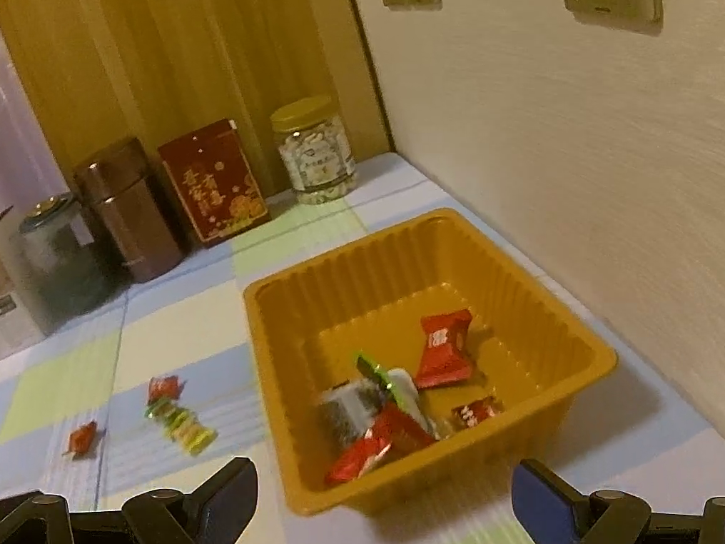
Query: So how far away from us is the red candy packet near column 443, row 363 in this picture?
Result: ~40.2 centimetres
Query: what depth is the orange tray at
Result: ~50.4 centimetres
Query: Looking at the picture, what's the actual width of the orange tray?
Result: ~21.3 centimetres
